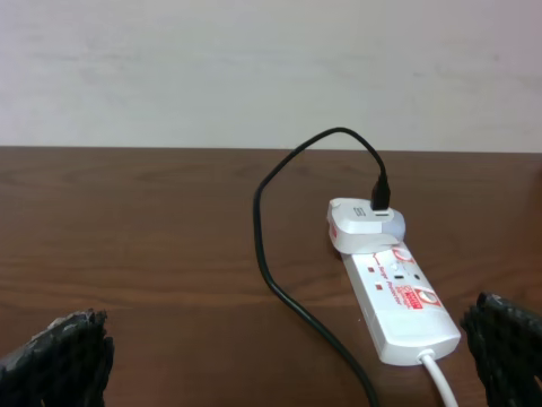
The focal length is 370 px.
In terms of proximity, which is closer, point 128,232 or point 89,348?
point 89,348

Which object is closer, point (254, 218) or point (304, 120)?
point (254, 218)

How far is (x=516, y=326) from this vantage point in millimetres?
75

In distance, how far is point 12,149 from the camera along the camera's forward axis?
56.4cm

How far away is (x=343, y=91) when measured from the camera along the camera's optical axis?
57.5 centimetres

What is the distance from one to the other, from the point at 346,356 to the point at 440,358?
2.95 inches

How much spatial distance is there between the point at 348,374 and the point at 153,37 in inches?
19.61

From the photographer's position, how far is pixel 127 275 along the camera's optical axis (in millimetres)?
345

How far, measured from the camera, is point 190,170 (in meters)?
0.53

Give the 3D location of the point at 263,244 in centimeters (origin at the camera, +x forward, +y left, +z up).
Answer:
(39.6, 0.8, -4.4)

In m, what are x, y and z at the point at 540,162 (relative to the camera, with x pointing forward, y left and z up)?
(0.616, -0.460, 0.070)

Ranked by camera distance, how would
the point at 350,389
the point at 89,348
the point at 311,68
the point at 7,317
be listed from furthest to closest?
1. the point at 311,68
2. the point at 7,317
3. the point at 350,389
4. the point at 89,348

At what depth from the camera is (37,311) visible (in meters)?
0.30

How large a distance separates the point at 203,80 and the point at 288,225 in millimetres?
276

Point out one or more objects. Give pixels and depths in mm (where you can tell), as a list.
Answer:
- thick white cord (438, 379)
- black cable (305, 314)
- socket (396, 300): 298 mm

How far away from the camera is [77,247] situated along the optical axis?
377 millimetres

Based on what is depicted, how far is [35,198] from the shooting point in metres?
0.45

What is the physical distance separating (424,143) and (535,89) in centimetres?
18.7
